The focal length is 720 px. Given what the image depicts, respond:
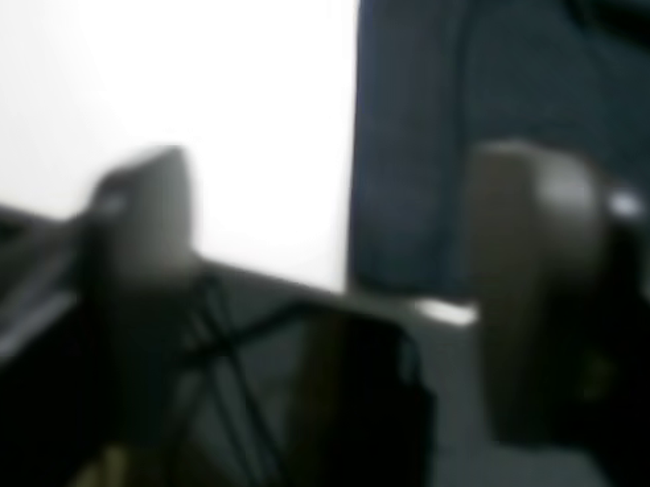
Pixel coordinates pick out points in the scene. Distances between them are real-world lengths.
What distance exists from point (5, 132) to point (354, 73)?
8.2 cm

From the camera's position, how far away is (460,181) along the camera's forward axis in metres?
0.172

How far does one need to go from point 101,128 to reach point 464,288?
0.089 metres

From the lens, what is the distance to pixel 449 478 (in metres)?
0.841

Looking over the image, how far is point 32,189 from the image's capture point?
0.504ft

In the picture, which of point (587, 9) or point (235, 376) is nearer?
point (587, 9)

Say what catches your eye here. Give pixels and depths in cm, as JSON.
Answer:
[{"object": "cuff", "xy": [410, 108], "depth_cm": 17.8}]

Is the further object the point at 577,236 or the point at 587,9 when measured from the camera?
the point at 587,9

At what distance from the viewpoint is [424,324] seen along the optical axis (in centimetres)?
15.9

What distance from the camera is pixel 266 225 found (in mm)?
160

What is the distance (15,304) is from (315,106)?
110 millimetres

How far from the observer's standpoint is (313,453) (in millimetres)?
824

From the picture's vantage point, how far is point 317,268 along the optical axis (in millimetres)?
158

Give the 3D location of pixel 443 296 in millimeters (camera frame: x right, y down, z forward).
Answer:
(26, 12, 159)

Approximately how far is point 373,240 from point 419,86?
0.046 meters

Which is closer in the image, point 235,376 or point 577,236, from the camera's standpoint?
point 577,236

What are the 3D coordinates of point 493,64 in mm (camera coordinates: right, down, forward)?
(45, -47, 189)

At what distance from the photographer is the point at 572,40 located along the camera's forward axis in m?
0.197
